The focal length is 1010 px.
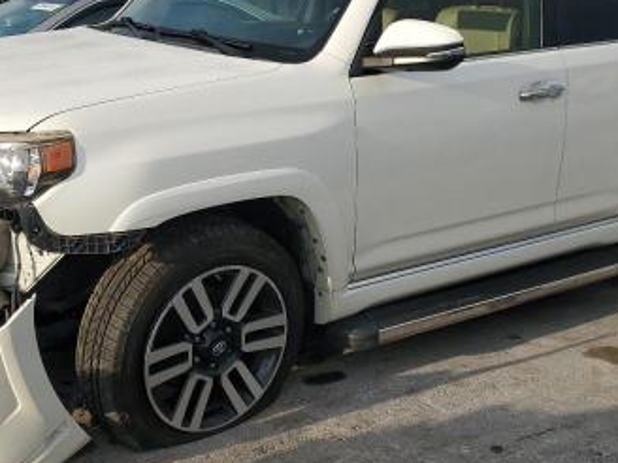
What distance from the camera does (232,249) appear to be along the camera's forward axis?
11.5 feet

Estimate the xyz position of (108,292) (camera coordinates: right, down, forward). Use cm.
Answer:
(-66, 20, 332)

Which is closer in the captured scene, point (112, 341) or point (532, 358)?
point (112, 341)

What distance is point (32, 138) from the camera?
3047mm

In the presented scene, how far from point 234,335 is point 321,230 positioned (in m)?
0.50

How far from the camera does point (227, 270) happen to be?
354cm

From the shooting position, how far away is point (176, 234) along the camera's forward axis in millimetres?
3422

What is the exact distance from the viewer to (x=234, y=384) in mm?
3751

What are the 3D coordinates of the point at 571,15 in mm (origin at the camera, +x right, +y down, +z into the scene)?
(1195, -983, 4643)

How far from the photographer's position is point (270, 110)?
3537 millimetres

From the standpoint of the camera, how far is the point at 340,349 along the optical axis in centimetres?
395

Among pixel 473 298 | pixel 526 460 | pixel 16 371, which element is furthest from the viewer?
pixel 473 298

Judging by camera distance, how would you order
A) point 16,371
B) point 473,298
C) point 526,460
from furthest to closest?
point 473,298 → point 526,460 → point 16,371

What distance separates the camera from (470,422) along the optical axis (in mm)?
3945

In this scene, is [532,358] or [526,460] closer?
[526,460]

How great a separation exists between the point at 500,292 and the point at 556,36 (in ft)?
3.86

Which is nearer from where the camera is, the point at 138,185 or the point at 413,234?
the point at 138,185

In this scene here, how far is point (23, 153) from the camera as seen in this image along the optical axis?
3.04 meters

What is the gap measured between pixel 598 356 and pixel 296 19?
6.79 ft

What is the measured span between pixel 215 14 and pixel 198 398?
161 centimetres

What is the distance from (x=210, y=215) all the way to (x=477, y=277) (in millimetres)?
1514

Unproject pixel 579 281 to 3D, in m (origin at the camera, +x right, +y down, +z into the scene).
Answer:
(1.26, 0.23, 4.79)

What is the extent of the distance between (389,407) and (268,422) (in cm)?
50
